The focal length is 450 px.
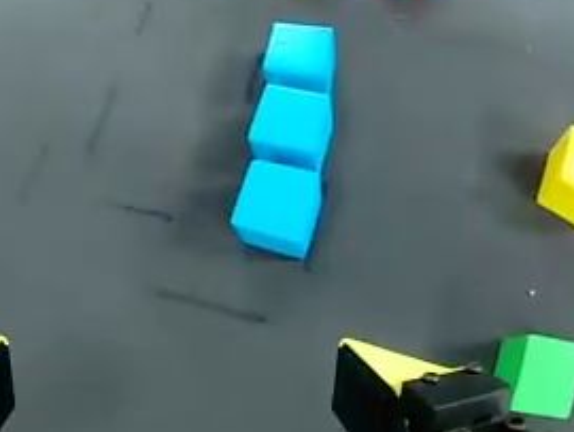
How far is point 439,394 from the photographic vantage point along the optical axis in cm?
7.5

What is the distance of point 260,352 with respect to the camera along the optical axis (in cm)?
19.1

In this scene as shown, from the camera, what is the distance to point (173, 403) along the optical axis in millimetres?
187

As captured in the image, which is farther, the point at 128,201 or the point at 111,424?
the point at 128,201

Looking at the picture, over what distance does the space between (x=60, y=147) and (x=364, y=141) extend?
17.2 cm

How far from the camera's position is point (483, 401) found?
0.074 m

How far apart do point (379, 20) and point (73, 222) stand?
0.207m

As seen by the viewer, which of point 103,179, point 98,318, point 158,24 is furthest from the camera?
point 158,24

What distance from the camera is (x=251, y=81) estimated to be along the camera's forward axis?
0.235 m

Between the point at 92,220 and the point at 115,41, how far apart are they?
0.401 ft

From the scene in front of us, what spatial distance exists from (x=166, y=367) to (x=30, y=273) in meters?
0.094

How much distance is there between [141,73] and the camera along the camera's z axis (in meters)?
0.246

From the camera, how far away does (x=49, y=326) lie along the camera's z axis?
0.202 meters

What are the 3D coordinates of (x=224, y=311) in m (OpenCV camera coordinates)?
(-0.027, 0.043, 0.198)

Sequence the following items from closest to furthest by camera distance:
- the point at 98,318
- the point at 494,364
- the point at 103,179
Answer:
1. the point at 494,364
2. the point at 98,318
3. the point at 103,179

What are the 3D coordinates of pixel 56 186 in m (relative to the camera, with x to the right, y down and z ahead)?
(-0.129, -0.016, 0.228)

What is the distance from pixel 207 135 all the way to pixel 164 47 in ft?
0.233

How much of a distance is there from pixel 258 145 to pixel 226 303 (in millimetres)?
72

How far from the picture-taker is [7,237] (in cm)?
22.1

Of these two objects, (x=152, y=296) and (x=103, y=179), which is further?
(x=103, y=179)

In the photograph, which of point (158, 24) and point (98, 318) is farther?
point (158, 24)

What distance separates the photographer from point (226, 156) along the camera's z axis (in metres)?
0.223

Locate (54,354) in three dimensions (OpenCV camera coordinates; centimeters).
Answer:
(-11.4, 7.3, 19.7)
